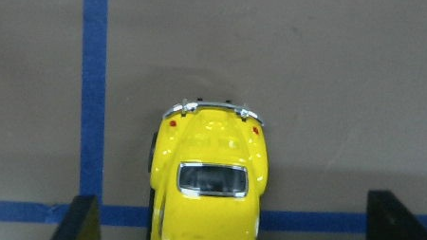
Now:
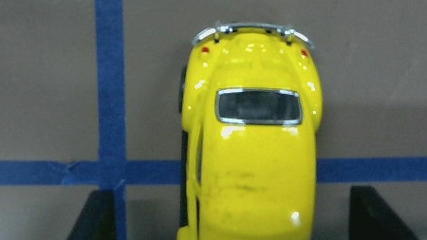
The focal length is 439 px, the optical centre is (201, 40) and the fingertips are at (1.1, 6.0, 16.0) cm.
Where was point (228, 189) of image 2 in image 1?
out of view
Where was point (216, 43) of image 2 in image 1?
[183, 117]
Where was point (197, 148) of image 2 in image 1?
[161, 208]
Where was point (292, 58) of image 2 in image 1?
[245, 134]
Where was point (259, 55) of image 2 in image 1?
[217, 132]
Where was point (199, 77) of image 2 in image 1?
[166, 147]
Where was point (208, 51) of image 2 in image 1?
[175, 125]
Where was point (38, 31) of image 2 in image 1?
[31, 94]
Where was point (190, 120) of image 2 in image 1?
[157, 180]
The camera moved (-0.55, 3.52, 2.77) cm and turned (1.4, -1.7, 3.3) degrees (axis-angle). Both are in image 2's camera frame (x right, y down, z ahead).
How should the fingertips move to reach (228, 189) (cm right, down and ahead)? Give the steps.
Same point in image 1: out of view, so can't triangulate
Estimated depth ~ 13.0 cm
Right of the camera = (x - centre x) * depth / focal length = (228 - 201) * 13.0 / 439 = 0.8 cm
Down from the camera = (y - centre y) * depth / focal length = (189 - 40) * 13.0 / 439 = 4.4 cm
From the fingertips = (right, down, depth) - fingertips = (0.8, 4.4, 13.0) - (1.1, 6.0, 16.0) = (-0.3, -1.6, -3.0) cm
Would closing now pinch that exact spot? no
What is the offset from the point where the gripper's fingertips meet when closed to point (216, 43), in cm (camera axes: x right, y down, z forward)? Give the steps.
Same point in image 1: (183, 117)
Lens distortion: small
Corrected for the turn = (183, 117) rotated by (-1.4, 1.7, -3.3) degrees = (201, 129)
Disparity in y = 129 - 43 = 86 px
Pixels from centre = 129 - 40 = 89 px
Depth = (focal length * move down - pixels from centre * move ahead) / disparity = (439 * 3.52 - 89 * 2.77) / 86 = (1545.28 - 246.53) / 86 = 1298.75 / 86 = 15.1 cm
Right of the camera = (x - centre x) * depth / focal length = (216 - 201) * 15.1 / 439 = 0.5 cm
Down from the camera = (y - centre y) * depth / focal length = (43 - 40) * 15.1 / 439 = 0.1 cm
From the fingertips = (right, down, depth) - fingertips = (0.5, 0.1, 15.1) - (1.1, 6.0, 16.0) = (-0.6, -5.9, -0.9) cm
Would closing now pinch that exact spot? no
